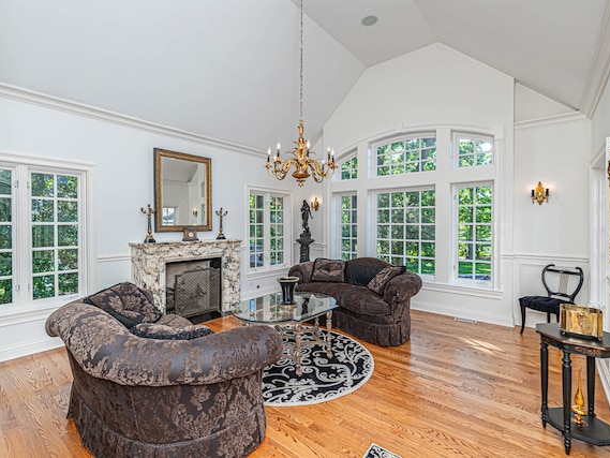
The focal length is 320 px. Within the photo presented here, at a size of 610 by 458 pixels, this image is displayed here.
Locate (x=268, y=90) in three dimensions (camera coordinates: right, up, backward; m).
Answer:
(-0.64, 2.39, -5.43)

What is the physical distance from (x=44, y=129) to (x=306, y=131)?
4525mm

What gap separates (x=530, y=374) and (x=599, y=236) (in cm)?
194

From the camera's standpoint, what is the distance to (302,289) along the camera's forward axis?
17.4 feet

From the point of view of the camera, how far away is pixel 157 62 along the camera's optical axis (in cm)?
406

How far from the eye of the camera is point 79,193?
13.4ft

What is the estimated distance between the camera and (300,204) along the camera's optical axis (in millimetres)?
7499

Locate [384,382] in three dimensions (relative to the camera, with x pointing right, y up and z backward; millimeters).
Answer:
(776, -1515, -3164)

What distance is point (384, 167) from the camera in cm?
635

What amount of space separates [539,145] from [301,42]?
12.7 ft

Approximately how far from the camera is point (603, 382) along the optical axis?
318 centimetres

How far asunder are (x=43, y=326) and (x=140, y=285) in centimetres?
118

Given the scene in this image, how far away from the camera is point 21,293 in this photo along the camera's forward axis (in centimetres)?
363

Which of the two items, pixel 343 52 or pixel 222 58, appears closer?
pixel 222 58

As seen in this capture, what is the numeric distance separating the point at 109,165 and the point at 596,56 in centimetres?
561

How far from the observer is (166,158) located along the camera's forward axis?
16.2ft

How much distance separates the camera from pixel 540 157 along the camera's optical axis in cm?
490

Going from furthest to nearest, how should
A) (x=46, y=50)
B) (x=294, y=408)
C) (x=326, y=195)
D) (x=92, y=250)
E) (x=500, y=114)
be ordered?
(x=326, y=195)
(x=500, y=114)
(x=92, y=250)
(x=46, y=50)
(x=294, y=408)

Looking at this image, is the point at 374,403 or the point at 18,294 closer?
the point at 374,403

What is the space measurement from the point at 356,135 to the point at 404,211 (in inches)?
72.4

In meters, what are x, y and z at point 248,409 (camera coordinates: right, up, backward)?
(-0.39, -1.23, -2.14)

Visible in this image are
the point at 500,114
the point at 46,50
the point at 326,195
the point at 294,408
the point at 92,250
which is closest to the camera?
the point at 294,408

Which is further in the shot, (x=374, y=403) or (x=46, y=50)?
(x=46, y=50)
